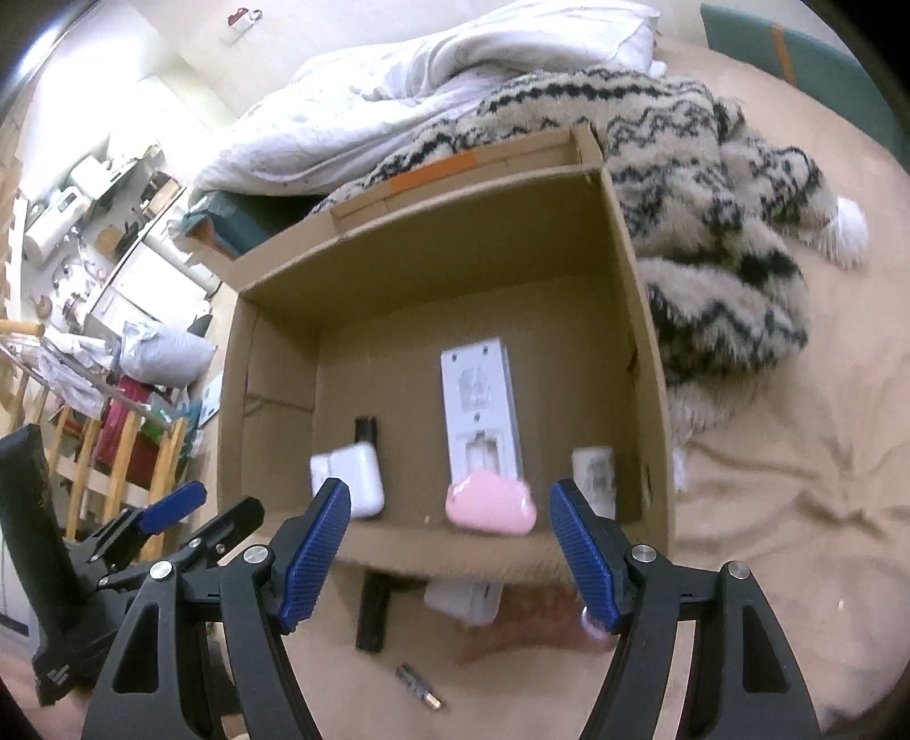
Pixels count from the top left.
> In a NumPy image array indexed as img[row, col] with row 0 at the top, is the row index of the small battery seen at [405, 674] smaller than that of the white charger block seen at [355, 463]?
no
> If a horizontal line swept down the image from its top edge, which would it touch first, the white charger block seen at [355, 463] or the small battery seen at [405, 674]?
the white charger block
